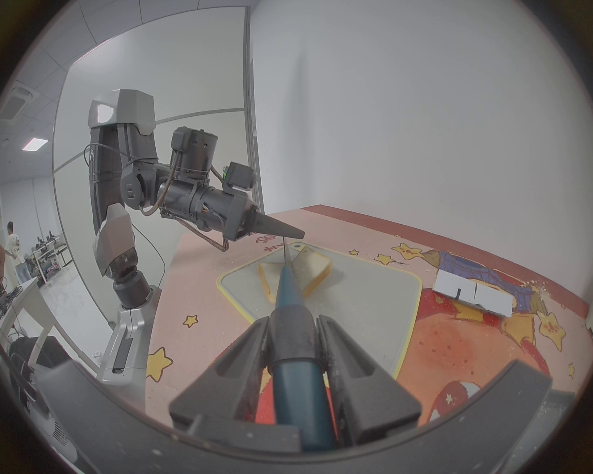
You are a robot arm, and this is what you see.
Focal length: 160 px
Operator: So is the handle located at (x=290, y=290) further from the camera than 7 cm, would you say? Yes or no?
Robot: yes
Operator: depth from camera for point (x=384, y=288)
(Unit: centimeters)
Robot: 19.2 cm
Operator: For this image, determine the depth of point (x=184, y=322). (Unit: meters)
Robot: 0.158 m
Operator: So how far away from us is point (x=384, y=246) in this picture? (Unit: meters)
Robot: 0.310 m
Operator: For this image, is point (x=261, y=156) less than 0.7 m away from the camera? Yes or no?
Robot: no
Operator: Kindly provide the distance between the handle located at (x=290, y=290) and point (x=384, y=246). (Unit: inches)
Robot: 11.2 in
